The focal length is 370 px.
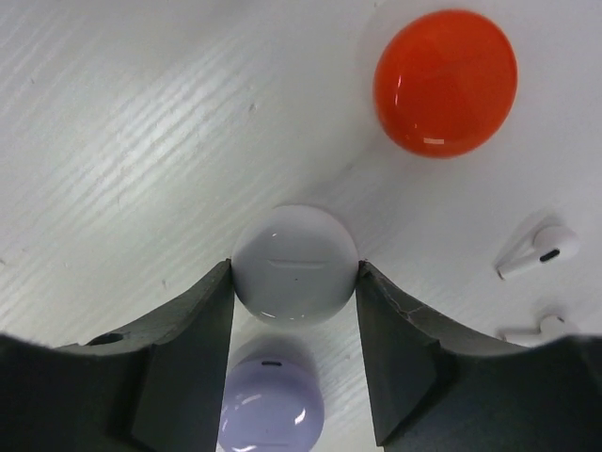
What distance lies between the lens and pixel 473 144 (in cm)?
12.8

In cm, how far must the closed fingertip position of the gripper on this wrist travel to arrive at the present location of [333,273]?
2.0

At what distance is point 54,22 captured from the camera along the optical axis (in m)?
0.13

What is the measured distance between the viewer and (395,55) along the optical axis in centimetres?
12.1

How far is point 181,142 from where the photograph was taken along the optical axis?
140 millimetres

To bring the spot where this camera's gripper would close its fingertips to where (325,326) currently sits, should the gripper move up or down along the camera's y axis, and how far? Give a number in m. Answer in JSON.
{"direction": "down", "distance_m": 0.027}

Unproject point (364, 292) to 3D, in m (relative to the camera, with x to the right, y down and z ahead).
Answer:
(0.023, 0.023, 0.131)

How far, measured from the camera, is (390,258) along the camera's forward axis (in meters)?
0.15

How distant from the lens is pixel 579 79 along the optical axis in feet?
0.46

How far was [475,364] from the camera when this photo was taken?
1.96 inches

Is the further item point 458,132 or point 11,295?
point 11,295

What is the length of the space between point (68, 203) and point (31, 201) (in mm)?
14

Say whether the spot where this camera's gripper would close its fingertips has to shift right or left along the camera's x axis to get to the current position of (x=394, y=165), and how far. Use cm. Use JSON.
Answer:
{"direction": "right", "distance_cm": 3.9}

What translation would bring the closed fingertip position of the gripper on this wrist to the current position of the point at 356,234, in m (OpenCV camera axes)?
(0.025, -0.014, 0.003)

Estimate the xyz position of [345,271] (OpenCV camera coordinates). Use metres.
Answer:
(0.017, 0.017, 0.137)

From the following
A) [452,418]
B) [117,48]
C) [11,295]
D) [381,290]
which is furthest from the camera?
[11,295]

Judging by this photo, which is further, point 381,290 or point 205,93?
point 205,93

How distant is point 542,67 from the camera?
13.9 cm

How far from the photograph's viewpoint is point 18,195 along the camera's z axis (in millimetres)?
143

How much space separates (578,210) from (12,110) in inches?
8.98

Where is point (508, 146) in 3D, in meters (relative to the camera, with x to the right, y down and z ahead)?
(0.083, -0.032, 0.145)

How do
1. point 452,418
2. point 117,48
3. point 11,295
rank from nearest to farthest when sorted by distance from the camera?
1. point 452,418
2. point 117,48
3. point 11,295

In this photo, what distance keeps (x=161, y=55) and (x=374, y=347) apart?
0.13 m

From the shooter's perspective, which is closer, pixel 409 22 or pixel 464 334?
pixel 464 334

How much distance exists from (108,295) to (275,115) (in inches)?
4.02

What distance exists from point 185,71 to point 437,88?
89 mm

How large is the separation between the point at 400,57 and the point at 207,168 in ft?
0.26
